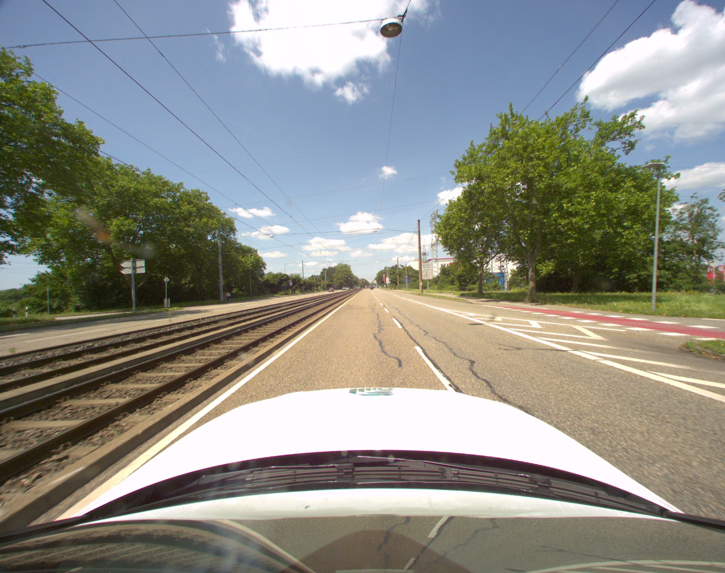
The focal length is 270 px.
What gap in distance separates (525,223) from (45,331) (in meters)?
31.7

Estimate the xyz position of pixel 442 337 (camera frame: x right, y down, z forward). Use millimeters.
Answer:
(2189, 1507, 7881)

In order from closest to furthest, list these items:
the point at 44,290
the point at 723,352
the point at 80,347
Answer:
the point at 723,352 → the point at 80,347 → the point at 44,290

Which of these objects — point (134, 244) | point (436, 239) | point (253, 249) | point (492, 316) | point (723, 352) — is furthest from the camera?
point (253, 249)

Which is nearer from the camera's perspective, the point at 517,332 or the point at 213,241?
the point at 517,332

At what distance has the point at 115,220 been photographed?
103 ft

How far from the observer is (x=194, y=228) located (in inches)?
1382

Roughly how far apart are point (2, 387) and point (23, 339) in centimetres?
976

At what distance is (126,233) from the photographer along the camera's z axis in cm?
2967

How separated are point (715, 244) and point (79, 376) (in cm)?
4530

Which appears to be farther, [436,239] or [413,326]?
[436,239]

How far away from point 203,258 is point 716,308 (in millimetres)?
49375

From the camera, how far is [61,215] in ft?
87.8

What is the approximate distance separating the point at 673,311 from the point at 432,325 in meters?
10.8

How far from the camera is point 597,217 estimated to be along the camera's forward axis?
17.3 meters

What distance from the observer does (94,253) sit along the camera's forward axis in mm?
29129

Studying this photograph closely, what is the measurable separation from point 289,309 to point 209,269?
33.4 meters

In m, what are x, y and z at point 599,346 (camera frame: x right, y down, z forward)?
(5.53, 1.45, 6.46)

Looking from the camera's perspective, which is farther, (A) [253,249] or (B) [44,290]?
(A) [253,249]

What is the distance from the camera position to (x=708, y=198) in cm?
2786

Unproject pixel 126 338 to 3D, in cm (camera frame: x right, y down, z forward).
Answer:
(-855, 187, 961)

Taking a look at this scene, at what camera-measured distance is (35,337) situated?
11.5m

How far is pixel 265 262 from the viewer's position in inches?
2299
